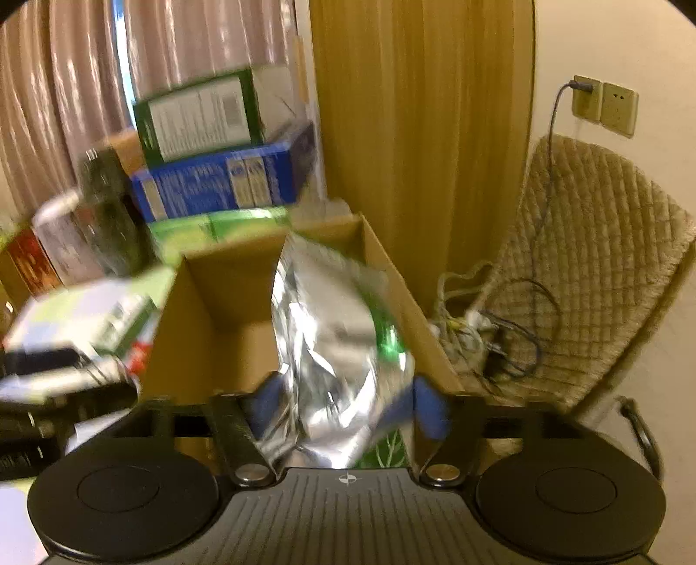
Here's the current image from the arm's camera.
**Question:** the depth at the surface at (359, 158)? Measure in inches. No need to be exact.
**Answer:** 25 in.

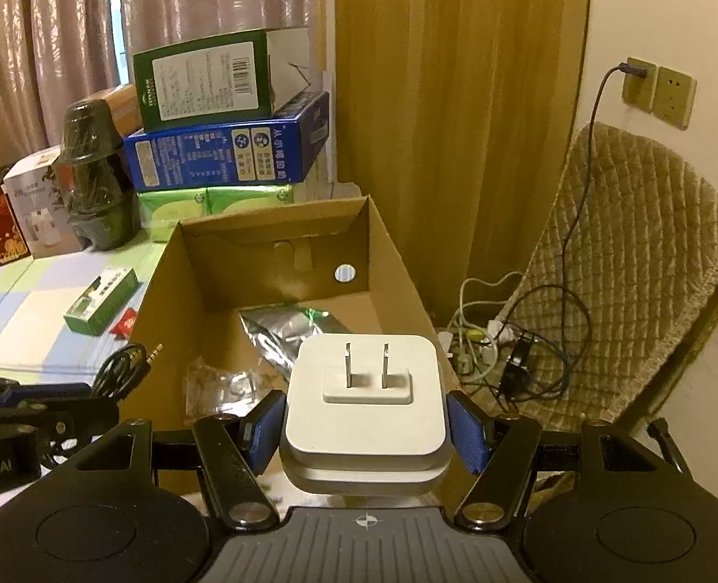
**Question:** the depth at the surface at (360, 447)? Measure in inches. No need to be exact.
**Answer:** 4 in.

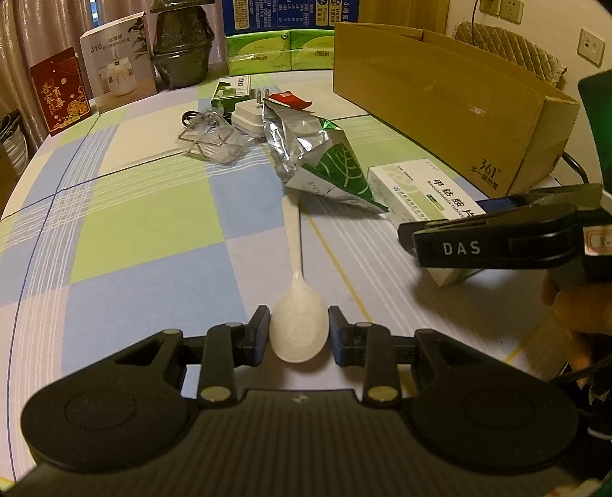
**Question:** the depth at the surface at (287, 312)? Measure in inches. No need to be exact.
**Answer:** 6 in.

